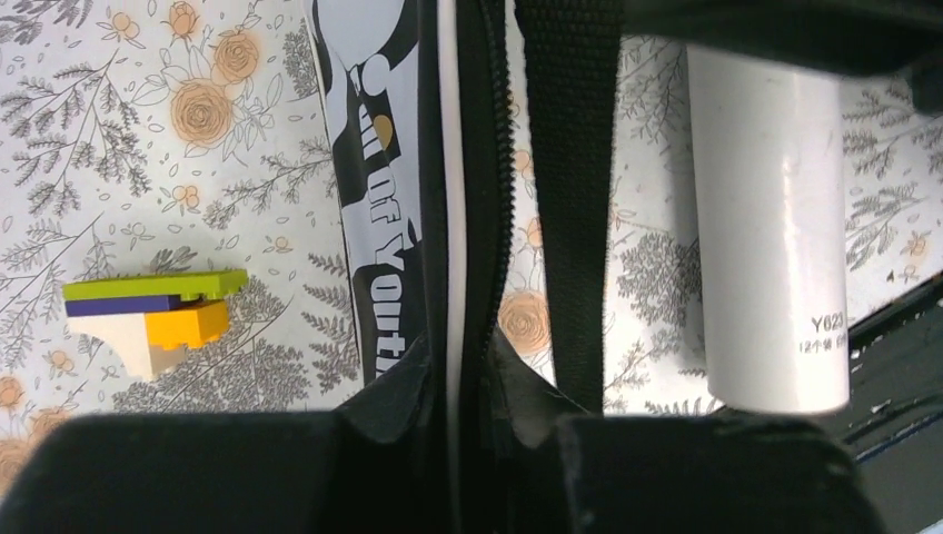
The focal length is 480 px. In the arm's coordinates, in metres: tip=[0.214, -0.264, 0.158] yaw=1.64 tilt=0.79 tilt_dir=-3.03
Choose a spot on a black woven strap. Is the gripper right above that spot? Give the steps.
Black woven strap: pixel (571, 28)
Where the gripper would land: (466, 332)
Error right in the image ≈ 0.022 m
Error up in the image ≈ 0.069 m
Image right, in the arm's axes = (cos(yaw), sin(yaw)) = (cos(1.64), sin(1.64)) = (-0.069, 0.998)
Image up, in the arm's axes = (-sin(yaw), cos(yaw)) = (-0.998, -0.069)
Move = error right * image right + error up * image up = 0.022 * (-0.069, 0.998) + 0.069 * (-0.998, -0.069) = (-0.070, 0.017) m
Target = tip + move = (0.214, -0.264) + (-0.070, 0.017) = (0.144, -0.247) m
Length of the move = sqrt((-0.070)^2 + 0.017^2) = 0.072 m
Lined up (within 0.02 m)? 0.072 >= 0.02, so no
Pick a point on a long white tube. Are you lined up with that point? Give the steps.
Long white tube: pixel (764, 105)
Where the gripper would land: (466, 332)
Error right in the image ≈ 0.132 m
Error up in the image ≈ 0.090 m
Image right, in the arm's axes = (cos(yaw), sin(yaw)) = (cos(1.64), sin(1.64)) = (-0.069, 0.998)
Image up, in the arm's axes = (-sin(yaw), cos(yaw)) = (-0.998, -0.069)
Move = error right * image right + error up * image up = 0.132 * (-0.069, 0.998) + 0.090 * (-0.998, -0.069) = (-0.099, 0.126) m
Target = tip + move = (0.214, -0.264) + (-0.099, 0.126) = (0.115, -0.138) m
Length of the move = sqrt((-0.099)^2 + 0.126^2) = 0.160 m
Lined up (within 0.02 m)? 0.160 >= 0.02, so no
